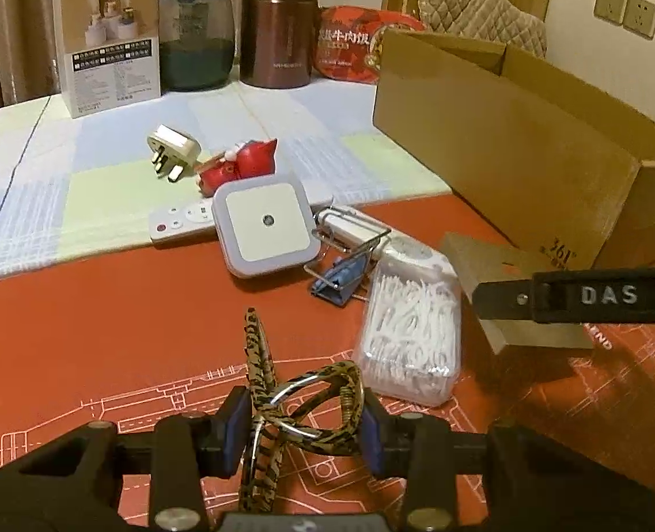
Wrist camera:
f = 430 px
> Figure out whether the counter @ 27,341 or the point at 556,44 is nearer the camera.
That's the counter @ 27,341.
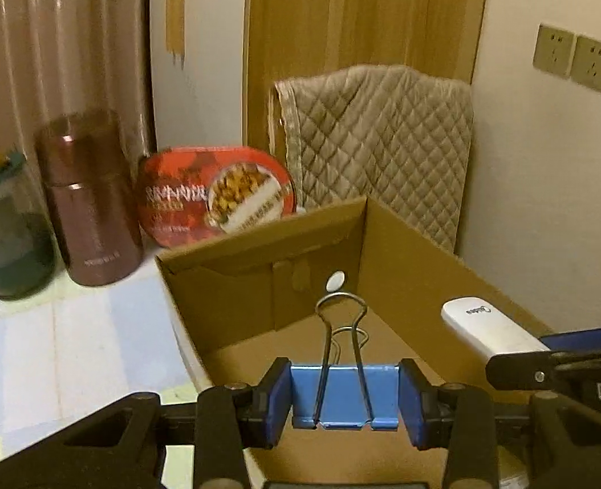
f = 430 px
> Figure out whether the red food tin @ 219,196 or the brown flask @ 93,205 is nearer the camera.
That's the brown flask.
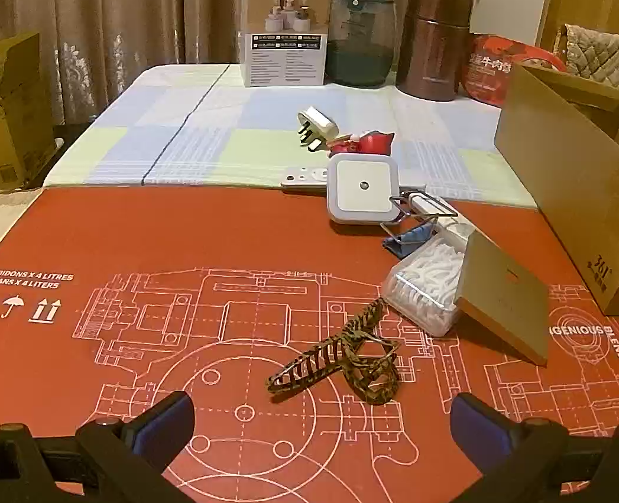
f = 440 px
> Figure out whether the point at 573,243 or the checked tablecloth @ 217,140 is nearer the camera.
That's the point at 573,243.
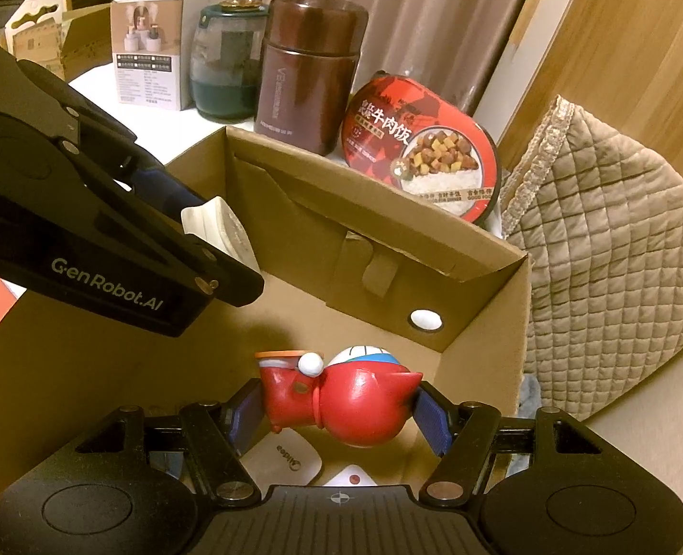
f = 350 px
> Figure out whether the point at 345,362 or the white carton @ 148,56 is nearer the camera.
That's the point at 345,362.
